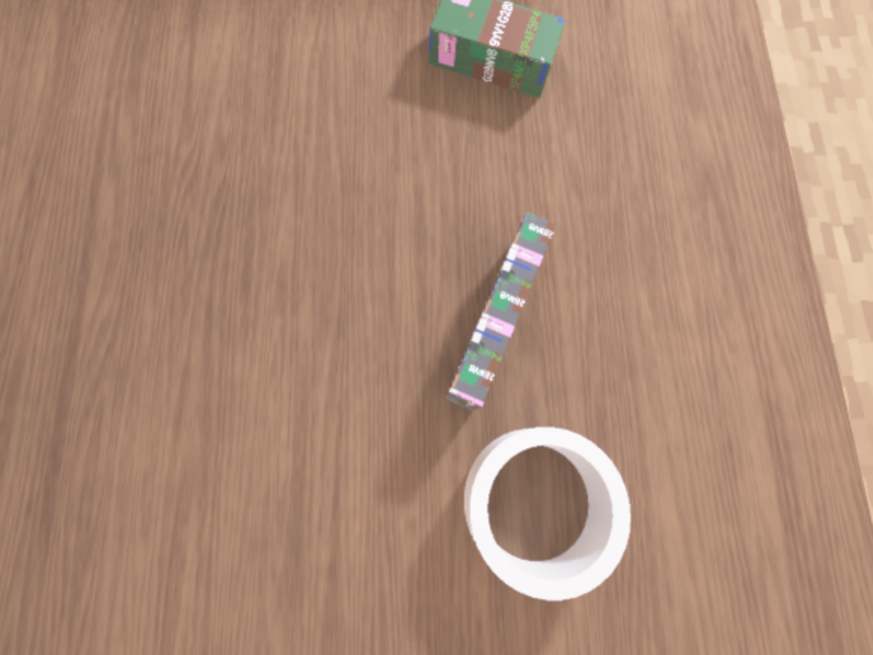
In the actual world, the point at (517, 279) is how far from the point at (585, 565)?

17.7 cm.

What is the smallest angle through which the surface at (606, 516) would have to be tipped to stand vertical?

1°.

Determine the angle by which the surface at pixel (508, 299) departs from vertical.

90°.

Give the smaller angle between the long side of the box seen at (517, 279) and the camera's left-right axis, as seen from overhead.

66°.

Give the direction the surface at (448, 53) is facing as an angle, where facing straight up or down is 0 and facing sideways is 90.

90°.

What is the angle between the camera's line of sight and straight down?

12°.

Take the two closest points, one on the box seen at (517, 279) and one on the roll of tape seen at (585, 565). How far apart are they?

2.5 cm.

